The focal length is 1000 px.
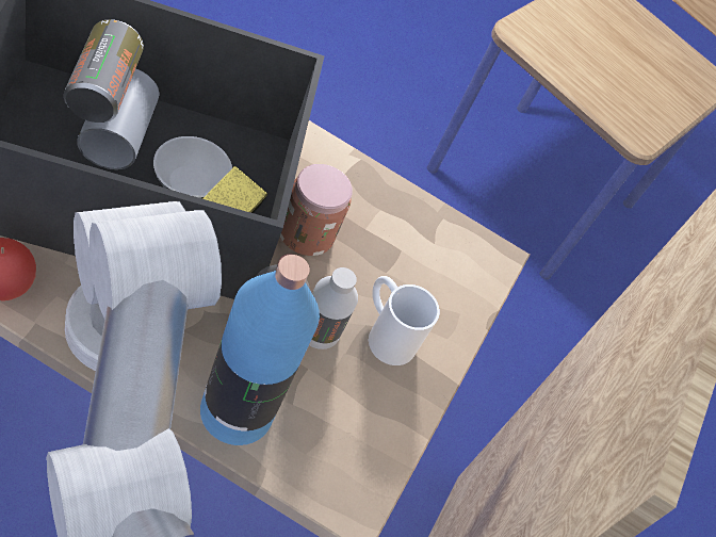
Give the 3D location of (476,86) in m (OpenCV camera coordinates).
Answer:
(0.262, -0.401, 2.200)

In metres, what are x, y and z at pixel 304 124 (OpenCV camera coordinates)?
(-0.067, -0.181, 1.256)

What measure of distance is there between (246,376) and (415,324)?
33.0cm

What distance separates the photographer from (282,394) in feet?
3.626

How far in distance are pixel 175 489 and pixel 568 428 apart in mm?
572

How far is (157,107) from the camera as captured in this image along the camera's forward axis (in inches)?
56.19

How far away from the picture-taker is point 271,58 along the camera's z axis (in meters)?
1.340

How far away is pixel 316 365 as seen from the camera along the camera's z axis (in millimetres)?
1265

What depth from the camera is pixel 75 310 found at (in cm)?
117.8

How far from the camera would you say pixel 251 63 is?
135.3 centimetres

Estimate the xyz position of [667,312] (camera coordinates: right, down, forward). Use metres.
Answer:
(0.349, 0.050, 1.117)

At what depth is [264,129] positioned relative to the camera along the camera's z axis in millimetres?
1451

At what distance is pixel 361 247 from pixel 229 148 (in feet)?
0.773

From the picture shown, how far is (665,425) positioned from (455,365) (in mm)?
464

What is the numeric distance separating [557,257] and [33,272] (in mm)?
1382

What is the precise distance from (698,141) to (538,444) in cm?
168.6

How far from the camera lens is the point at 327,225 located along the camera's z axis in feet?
4.259

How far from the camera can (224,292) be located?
127.7 centimetres
